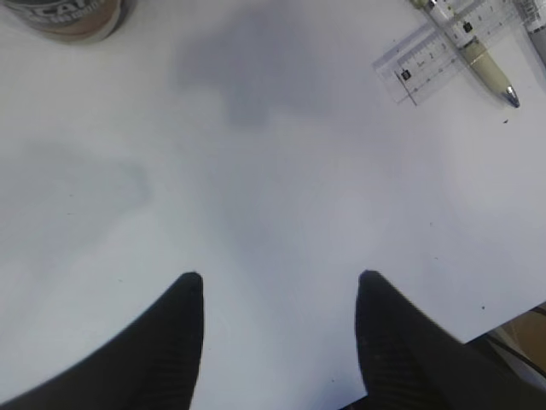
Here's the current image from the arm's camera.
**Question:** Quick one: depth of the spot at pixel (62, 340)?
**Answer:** 23.9 cm.

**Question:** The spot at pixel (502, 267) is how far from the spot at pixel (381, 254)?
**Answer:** 8.9 cm.

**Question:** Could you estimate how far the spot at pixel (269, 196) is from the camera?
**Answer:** 25.5 cm.

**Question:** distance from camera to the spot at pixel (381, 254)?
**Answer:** 27.2 cm.

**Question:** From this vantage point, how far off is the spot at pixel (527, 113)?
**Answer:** 28.3 cm.

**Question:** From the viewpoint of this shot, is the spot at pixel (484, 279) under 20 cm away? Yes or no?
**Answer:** No.

